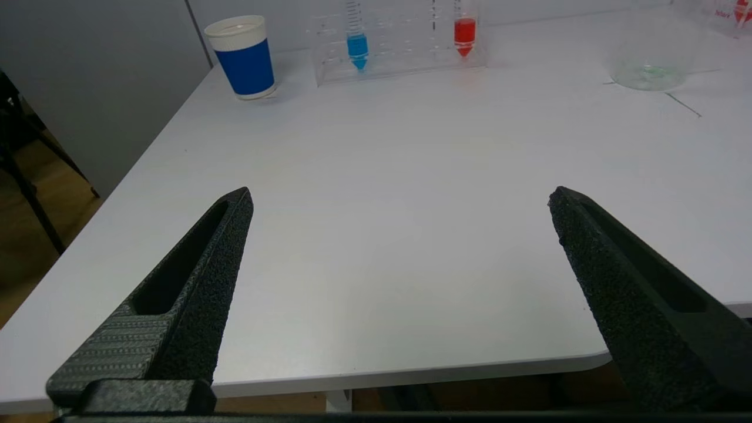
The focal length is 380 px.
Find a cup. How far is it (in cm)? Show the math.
Pixel: (236, 34)
Edges: (219, 62), (270, 53)
Size in the image = √((270 − 219)² + (62 − 53)²) = 52 px
Physical size ≈ 6.7 cm
Depth = focal length × physical size / size in the image = 380 × 6.7 / 52 = 49.0 cm
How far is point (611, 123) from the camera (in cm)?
38.2
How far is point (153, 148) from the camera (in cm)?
45.4
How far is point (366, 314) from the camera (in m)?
0.246
